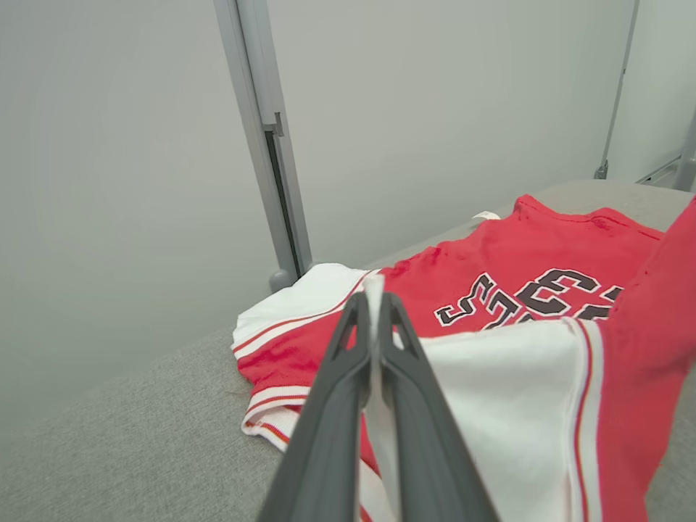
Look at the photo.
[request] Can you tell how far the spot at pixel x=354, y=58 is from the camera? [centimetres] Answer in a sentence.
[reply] The spot at pixel x=354, y=58 has a depth from the camera of 57.4 centimetres.
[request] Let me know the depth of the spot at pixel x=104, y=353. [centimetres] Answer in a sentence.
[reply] In camera coordinates, the spot at pixel x=104, y=353 has a depth of 54.6 centimetres.
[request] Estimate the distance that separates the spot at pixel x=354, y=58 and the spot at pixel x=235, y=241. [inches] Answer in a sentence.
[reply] The 3D distance between the spot at pixel x=354, y=58 and the spot at pixel x=235, y=241 comes to 13.8 inches.
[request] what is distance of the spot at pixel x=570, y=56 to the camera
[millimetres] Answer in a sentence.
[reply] In this image, the depth of the spot at pixel x=570, y=56 is roughly 798 millimetres.
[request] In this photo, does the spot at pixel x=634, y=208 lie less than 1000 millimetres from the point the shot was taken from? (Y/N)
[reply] Y.
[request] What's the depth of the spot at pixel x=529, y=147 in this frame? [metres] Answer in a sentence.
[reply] The spot at pixel x=529, y=147 lies at roughly 0.848 metres from the camera.
